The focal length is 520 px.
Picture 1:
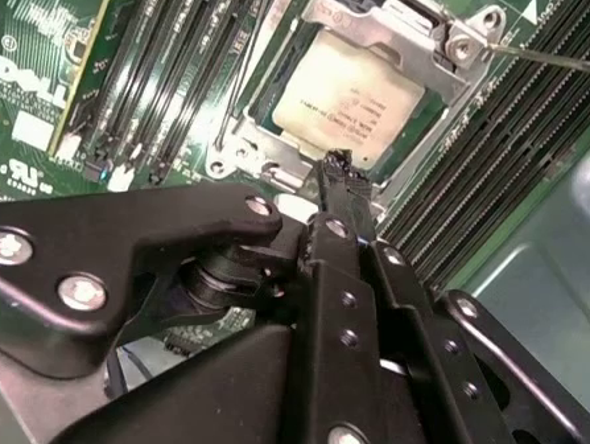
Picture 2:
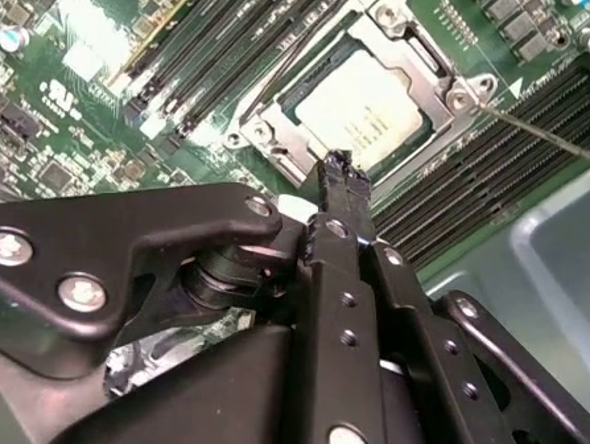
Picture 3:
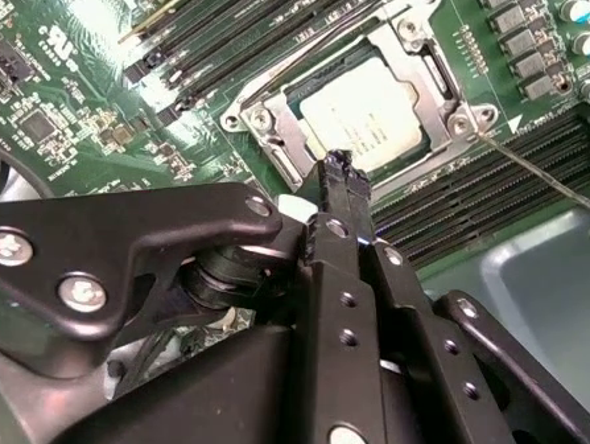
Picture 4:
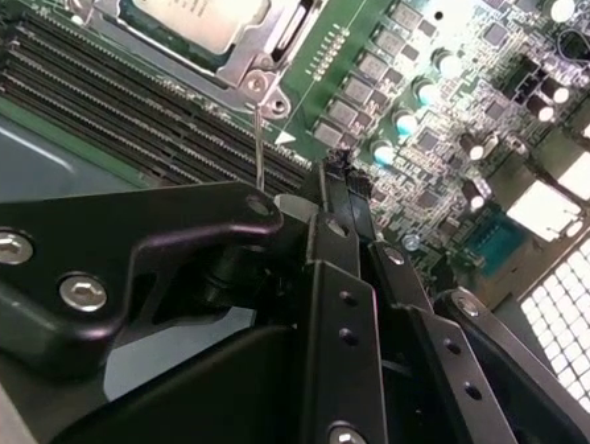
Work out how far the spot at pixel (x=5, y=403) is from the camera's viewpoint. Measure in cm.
6.5
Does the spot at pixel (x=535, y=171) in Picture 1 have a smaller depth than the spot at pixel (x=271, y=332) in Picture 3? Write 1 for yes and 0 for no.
0
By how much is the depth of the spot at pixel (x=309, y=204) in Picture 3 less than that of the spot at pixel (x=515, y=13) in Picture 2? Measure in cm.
5.9
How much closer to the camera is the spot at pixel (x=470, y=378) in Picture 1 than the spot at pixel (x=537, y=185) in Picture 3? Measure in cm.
14.5
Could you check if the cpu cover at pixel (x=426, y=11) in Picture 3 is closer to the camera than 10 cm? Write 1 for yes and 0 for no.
0
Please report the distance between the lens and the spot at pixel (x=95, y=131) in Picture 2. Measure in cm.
23.1
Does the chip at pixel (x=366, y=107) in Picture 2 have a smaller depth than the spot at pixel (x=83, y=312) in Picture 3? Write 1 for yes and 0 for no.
0
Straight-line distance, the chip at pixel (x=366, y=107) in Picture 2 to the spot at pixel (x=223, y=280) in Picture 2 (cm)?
12.7
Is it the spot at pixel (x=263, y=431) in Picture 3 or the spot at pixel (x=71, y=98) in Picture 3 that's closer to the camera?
spot at pixel (x=263, y=431) in Picture 3
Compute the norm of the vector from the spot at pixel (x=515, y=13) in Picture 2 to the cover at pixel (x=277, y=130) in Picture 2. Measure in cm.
10.4
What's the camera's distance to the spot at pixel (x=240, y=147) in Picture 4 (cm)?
21.5
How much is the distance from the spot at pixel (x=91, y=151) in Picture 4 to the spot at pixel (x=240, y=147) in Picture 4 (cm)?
6.3
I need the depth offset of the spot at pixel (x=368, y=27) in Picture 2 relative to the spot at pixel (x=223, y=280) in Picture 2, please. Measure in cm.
8.9
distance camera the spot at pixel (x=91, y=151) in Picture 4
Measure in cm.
21.8
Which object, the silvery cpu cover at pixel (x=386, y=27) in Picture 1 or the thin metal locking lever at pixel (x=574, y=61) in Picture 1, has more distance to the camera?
silvery cpu cover
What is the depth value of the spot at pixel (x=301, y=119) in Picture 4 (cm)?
21.0
